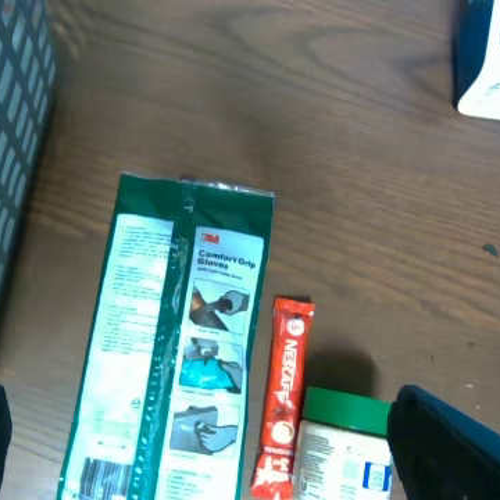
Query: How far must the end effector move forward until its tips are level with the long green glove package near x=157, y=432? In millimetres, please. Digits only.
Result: 176
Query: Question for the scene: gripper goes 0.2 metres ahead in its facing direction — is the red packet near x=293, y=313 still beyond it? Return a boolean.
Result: true
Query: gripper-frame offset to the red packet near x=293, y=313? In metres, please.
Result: right: 0.08, down: 0.14 and forward: 0.25
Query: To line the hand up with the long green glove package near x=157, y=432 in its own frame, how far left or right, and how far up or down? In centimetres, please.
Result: left: 3 and down: 20
